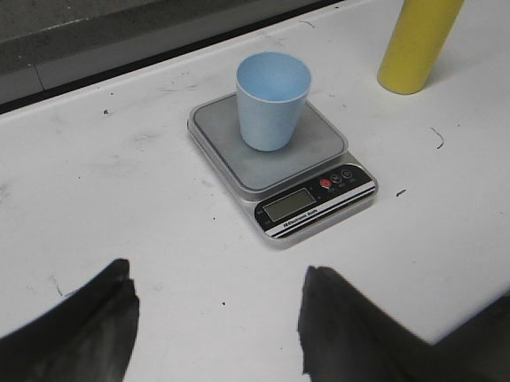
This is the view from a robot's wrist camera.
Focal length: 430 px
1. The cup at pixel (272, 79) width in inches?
about 2.6 in
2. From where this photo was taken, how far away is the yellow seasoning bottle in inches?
about 20.1 in
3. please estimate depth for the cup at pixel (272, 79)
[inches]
about 18.3 in
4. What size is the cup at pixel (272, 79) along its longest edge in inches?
about 4.0 in
